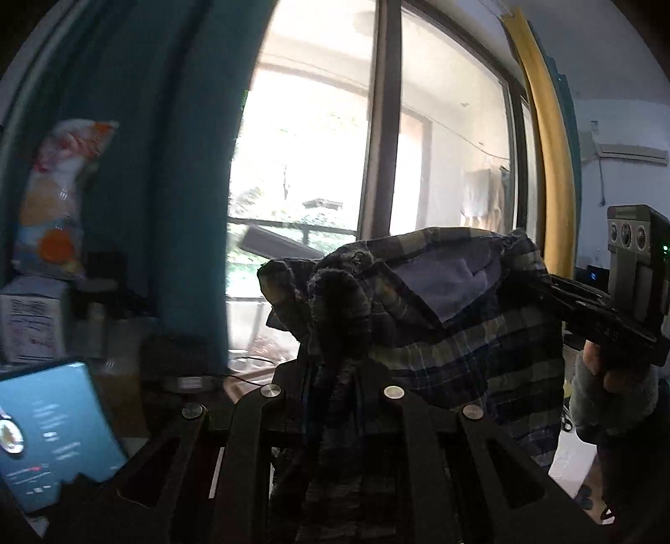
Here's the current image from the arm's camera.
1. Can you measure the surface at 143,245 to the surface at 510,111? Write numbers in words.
one thousand five hundred eighty-eight millimetres
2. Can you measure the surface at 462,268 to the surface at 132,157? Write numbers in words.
five hundred forty-one millimetres
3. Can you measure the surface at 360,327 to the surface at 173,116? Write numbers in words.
four hundred twenty-seven millimetres
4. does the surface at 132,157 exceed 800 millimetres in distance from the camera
no
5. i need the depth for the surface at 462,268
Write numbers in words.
one hundred fifty-three millimetres
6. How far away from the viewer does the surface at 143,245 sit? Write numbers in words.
three hundred seventy-three millimetres
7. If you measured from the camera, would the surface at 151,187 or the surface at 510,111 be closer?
the surface at 151,187
